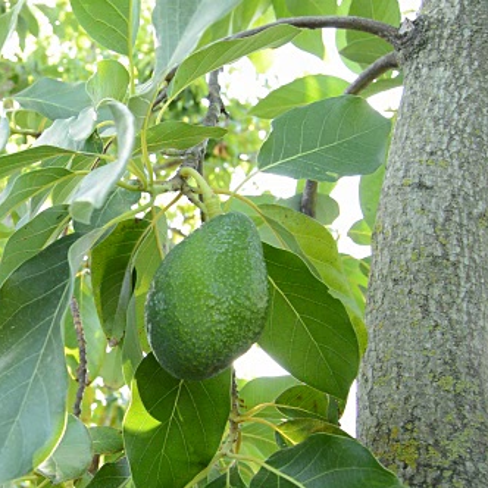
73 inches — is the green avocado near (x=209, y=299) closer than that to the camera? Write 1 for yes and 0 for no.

1

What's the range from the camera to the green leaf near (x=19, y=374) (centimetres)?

80.9 centimetres

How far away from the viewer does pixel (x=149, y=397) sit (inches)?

35.9 inches

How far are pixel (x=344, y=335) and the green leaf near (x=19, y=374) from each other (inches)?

9.0 inches

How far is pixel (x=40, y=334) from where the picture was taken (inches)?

32.7 inches

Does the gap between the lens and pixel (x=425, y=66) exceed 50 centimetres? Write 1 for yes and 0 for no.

1

